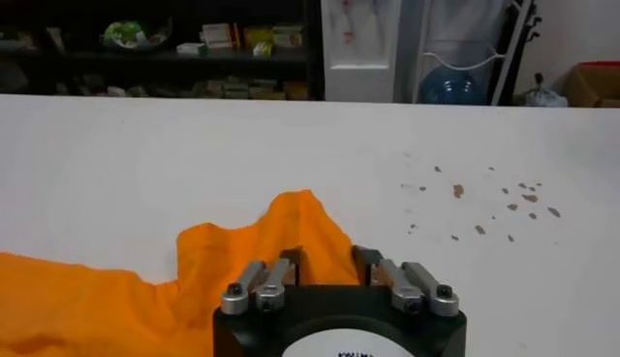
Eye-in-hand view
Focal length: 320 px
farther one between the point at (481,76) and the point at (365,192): the point at (481,76)
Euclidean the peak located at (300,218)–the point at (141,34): 167.6 cm
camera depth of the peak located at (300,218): 26.1 cm
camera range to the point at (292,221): 26.0 cm
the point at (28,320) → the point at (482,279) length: 29.5 cm
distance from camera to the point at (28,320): 20.4 cm
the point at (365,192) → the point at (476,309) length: 12.2 cm
